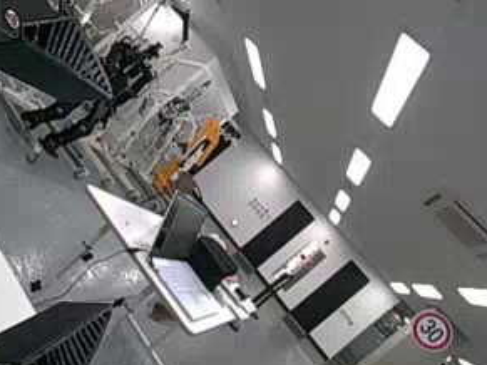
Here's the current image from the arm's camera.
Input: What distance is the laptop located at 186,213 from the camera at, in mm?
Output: 1297 mm
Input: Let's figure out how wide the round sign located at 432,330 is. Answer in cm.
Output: 48.0 cm
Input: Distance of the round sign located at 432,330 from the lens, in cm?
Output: 425.7 cm
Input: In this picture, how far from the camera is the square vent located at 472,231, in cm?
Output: 375.1 cm
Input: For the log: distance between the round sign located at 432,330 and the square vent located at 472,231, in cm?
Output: 132.3 cm
